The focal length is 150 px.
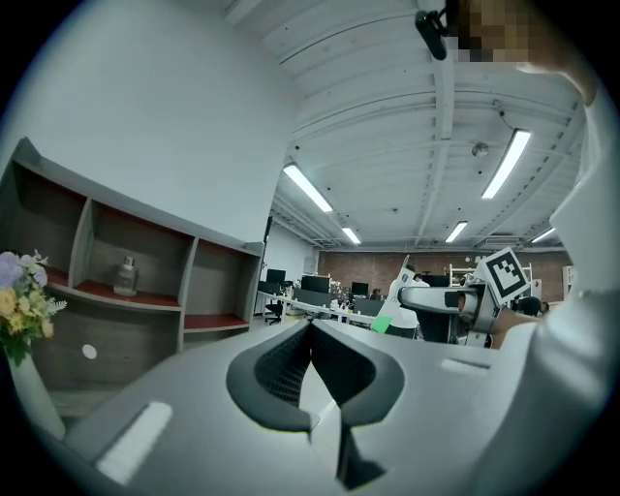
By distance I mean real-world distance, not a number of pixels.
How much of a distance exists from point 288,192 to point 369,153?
1.72 metres

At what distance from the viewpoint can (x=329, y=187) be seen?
8.529 feet

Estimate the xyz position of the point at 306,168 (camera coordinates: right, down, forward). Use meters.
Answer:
(-0.042, -1.281, 2.184)

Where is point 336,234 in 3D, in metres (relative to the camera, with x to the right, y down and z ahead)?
(0.909, -0.420, 4.787)

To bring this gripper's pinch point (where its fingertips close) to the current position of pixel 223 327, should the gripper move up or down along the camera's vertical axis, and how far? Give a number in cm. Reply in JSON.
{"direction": "down", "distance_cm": 21.5}

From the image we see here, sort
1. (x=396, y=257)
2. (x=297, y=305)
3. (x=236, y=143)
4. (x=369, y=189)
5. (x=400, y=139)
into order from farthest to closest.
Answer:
(x=396, y=257), (x=297, y=305), (x=369, y=189), (x=400, y=139), (x=236, y=143)

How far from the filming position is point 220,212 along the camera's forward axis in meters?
0.53

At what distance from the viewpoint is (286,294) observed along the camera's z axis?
3078 mm

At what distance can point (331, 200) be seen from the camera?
3001mm

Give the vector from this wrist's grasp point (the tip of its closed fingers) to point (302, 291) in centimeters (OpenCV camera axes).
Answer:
(-13.4, 79.4, 265.7)

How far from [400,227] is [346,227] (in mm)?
1614

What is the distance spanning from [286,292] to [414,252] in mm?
4141

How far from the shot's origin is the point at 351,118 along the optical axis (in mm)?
1272

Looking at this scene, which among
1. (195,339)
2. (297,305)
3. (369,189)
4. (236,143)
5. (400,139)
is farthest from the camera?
(297,305)

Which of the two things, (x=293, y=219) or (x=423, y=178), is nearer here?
(x=423, y=178)

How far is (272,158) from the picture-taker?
770 mm

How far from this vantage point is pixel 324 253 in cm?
553.1

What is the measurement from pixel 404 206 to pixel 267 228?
3124 millimetres

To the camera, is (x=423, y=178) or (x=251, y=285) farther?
(x=423, y=178)

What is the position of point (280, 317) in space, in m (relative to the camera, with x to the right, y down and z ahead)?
(-0.695, 1.689, 3.307)

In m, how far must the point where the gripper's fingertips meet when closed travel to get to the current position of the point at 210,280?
0.55

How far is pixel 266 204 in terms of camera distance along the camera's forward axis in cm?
74.9

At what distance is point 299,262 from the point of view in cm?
517.6

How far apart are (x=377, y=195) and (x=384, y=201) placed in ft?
0.91

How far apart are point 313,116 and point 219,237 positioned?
1682 mm

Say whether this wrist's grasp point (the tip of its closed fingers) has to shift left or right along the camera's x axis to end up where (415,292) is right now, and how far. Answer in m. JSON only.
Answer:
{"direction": "right", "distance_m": 0.129}
